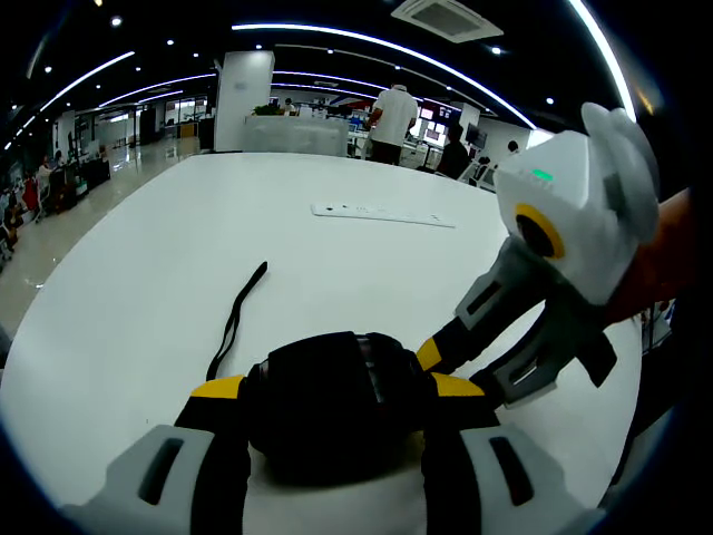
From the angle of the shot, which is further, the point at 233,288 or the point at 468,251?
the point at 468,251

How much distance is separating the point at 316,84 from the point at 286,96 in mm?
893

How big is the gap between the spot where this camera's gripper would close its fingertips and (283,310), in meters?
0.110

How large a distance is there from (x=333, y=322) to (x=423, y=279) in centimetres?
13.8

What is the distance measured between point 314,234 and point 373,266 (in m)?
0.099

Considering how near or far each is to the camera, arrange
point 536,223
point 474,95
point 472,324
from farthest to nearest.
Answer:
1. point 474,95
2. point 472,324
3. point 536,223

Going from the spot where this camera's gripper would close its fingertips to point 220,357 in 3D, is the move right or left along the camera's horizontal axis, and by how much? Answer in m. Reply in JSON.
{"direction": "left", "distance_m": 0.096}

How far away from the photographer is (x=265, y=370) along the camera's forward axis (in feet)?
0.284

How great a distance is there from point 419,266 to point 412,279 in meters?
0.034

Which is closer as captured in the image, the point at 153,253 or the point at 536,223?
the point at 536,223

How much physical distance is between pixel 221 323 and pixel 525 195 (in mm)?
220

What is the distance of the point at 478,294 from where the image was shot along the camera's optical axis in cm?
13.6

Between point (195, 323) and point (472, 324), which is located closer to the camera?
point (472, 324)

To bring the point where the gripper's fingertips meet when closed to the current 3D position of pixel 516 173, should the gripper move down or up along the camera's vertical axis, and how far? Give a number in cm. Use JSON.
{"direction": "up", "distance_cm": 9.8}

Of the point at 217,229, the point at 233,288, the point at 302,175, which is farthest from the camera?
the point at 302,175

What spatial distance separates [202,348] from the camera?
154mm

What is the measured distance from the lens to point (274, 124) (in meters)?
0.791

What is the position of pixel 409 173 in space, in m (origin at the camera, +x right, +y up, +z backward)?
(0.254, 0.404, -0.881)

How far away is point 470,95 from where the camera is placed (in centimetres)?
441.5

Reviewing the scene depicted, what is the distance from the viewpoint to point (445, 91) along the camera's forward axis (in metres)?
4.987

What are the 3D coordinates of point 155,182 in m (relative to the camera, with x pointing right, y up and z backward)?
(-0.516, 0.242, -0.443)

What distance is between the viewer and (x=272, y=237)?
29.9 cm

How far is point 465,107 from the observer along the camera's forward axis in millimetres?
5228

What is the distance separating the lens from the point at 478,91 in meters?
4.006

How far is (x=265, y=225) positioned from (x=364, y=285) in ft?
0.575

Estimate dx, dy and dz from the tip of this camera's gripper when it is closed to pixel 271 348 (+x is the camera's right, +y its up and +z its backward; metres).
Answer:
(-0.063, -0.001, -0.055)

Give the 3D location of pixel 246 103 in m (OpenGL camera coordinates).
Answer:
(-2.273, 3.834, -3.977)
